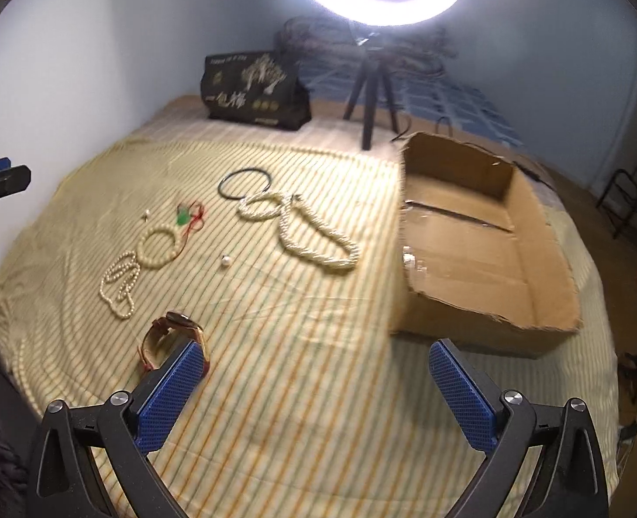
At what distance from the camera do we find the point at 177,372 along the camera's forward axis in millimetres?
79

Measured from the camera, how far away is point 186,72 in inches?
22.50

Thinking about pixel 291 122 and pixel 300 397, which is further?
pixel 291 122

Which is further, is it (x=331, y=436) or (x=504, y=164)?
(x=504, y=164)

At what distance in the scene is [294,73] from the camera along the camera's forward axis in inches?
14.63

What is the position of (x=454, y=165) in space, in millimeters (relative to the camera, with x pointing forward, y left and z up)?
(322, -187, 130)

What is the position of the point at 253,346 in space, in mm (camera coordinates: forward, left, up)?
(195, 50, -67)

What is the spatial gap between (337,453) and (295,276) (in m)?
0.15

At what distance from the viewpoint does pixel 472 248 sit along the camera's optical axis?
0.852ft

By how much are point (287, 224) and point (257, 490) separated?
0.771 feet

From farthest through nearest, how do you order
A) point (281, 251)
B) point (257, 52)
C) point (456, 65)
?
point (456, 65), point (257, 52), point (281, 251)

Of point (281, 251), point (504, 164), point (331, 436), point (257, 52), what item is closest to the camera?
point (331, 436)

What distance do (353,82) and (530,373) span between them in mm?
927

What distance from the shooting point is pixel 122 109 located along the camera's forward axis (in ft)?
1.41

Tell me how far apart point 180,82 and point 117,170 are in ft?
1.32

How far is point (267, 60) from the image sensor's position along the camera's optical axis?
37.6 cm

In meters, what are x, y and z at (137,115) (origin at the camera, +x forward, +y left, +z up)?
(0.481, 0.444, 0.356)

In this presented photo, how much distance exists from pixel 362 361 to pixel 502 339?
10.8 cm

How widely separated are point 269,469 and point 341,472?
0.05 metres

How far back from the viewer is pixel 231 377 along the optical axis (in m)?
0.18

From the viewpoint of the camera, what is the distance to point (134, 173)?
35.3 centimetres

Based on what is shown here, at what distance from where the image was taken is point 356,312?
0.22 m

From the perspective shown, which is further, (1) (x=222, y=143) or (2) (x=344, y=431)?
(1) (x=222, y=143)
